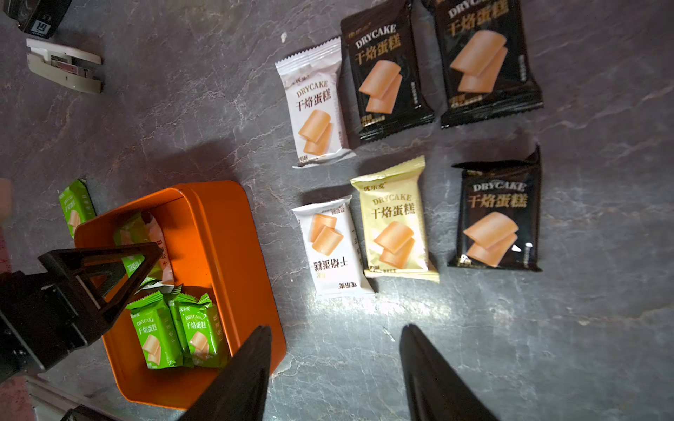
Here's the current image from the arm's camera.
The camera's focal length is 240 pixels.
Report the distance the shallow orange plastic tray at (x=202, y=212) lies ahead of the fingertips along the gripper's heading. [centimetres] Approximately 10.5 centimetres.
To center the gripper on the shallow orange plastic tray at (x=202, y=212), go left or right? Left.
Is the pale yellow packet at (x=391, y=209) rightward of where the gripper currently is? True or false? True.
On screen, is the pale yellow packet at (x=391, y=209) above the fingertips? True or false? True.
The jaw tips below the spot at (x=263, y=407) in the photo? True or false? False.
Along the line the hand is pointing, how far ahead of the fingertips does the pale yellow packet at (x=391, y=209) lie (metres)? Approximately 0.093 metres.
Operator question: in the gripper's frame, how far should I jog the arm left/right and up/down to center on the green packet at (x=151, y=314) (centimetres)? Left: 20.7 centimetres; down: 13.4 centimetres.
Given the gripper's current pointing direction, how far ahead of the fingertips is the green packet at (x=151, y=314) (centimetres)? Approximately 12.4 centimetres.
